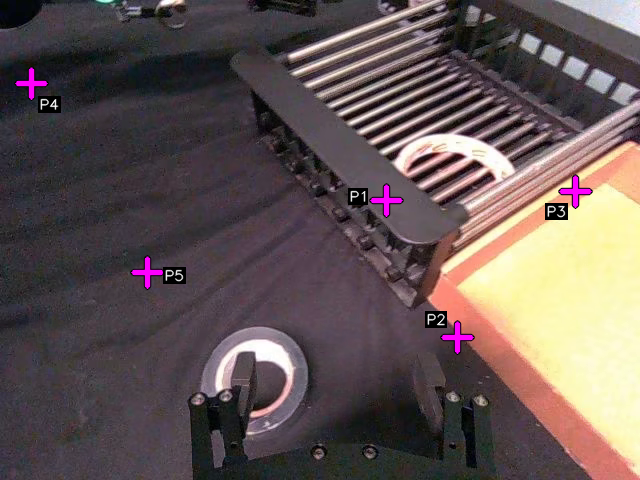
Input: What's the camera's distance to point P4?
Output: ~44.7 cm
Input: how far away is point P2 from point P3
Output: ~14.2 cm
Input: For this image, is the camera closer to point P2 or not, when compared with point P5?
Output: yes
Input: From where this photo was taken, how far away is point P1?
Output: ~20.8 cm
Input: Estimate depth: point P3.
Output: ~28.4 cm
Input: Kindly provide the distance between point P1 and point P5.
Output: ~19.0 cm
